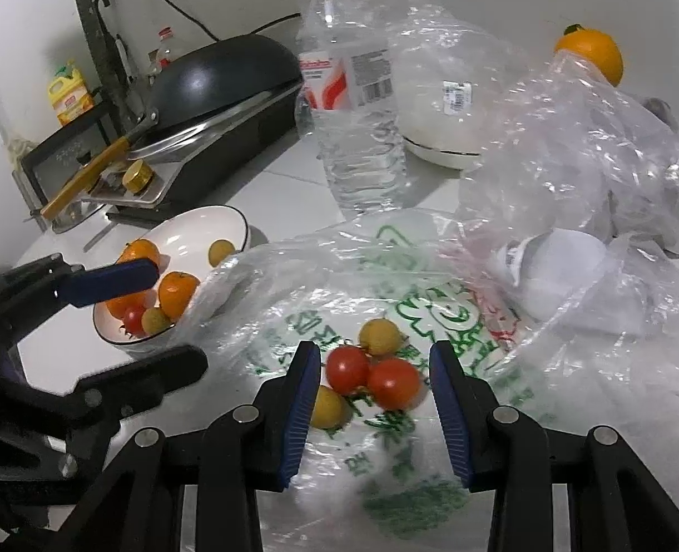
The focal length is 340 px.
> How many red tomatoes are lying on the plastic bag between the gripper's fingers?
Two
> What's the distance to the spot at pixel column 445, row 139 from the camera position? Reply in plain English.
Estimated at 29.8 centimeters.
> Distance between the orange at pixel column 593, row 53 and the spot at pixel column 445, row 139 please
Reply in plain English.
About 23.4 centimeters apart.
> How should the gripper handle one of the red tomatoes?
Close the fingers gently around it so that it isn't squashed.
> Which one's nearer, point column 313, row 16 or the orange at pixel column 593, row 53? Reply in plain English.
Point column 313, row 16 sits closer.
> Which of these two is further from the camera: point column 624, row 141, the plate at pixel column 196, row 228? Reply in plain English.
The plate at pixel column 196, row 228, I'd say.
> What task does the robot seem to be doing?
Sorting or picking up small fruit
